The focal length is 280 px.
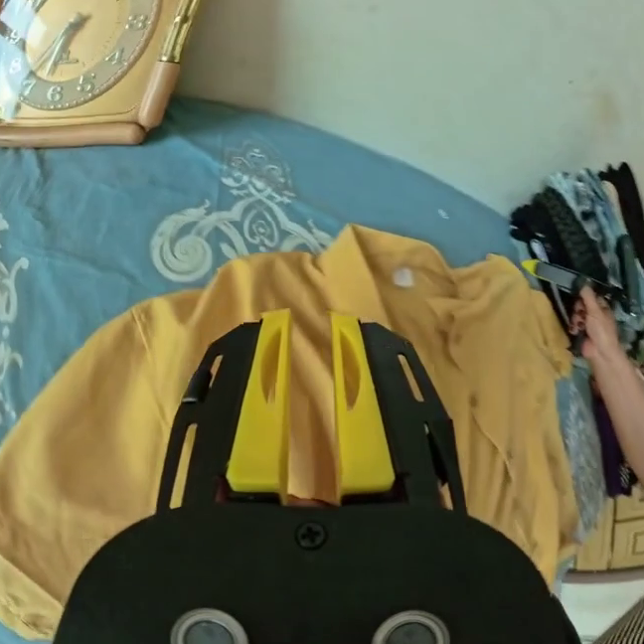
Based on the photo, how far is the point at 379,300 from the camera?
0.326 m

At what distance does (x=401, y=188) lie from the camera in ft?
1.717

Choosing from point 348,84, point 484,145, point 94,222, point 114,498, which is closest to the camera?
point 114,498

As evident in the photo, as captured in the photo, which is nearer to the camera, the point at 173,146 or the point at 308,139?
the point at 173,146

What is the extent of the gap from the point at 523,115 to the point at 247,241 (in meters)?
0.723

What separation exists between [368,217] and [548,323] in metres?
0.547

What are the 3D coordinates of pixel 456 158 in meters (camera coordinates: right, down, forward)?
(0.345, -0.412, 0.593)

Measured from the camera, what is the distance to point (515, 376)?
434 millimetres

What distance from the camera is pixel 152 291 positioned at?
0.254 meters

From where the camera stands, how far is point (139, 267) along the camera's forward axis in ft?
0.843

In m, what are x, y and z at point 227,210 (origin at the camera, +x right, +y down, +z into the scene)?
(-0.121, -0.144, 0.331)

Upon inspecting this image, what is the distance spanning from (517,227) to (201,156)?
0.874 meters

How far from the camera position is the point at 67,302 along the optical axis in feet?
0.682

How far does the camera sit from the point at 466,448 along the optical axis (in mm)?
335

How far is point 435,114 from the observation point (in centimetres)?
49.0

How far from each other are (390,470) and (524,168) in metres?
0.912

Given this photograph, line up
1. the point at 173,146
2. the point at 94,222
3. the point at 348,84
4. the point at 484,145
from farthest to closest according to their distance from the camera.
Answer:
the point at 484,145 > the point at 348,84 > the point at 173,146 > the point at 94,222

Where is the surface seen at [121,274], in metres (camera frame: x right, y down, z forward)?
(-0.209, -0.050, 0.245)

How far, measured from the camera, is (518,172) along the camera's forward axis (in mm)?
619

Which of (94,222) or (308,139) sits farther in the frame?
(308,139)

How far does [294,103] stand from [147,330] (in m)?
0.508

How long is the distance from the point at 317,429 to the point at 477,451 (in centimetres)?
25.6

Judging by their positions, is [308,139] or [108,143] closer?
[108,143]
